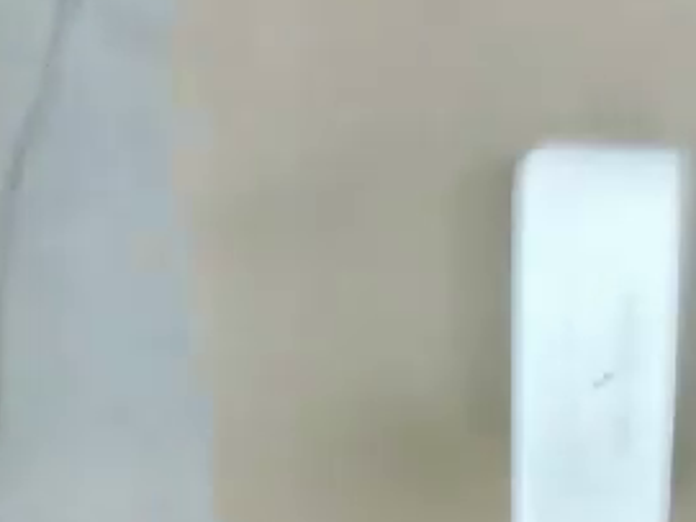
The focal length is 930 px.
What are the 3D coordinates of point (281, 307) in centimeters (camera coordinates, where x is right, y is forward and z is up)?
(-2.7, 37.9, -1.9)

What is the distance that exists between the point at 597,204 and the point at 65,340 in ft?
4.399

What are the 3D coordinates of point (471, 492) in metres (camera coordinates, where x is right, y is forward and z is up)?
(0.048, 0.359, -0.092)

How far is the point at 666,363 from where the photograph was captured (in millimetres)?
259

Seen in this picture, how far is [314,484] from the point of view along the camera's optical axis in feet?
1.252

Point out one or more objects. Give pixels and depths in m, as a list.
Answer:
- box (599, 358): 0.266 m

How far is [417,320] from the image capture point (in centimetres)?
36.0

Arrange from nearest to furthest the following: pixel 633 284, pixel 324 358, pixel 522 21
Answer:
pixel 633 284, pixel 522 21, pixel 324 358

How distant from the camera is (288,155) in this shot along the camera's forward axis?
372 millimetres

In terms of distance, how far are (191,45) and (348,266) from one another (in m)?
0.116

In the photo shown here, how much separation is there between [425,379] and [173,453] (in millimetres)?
1137

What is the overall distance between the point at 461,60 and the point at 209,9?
0.111 meters

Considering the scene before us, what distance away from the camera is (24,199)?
4.898 ft

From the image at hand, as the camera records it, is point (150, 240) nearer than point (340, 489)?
No

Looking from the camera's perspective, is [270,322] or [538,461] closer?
[538,461]

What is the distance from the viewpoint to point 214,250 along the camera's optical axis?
0.388 metres

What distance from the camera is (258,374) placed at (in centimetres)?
38.5

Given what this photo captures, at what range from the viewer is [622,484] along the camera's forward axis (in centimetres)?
26.7
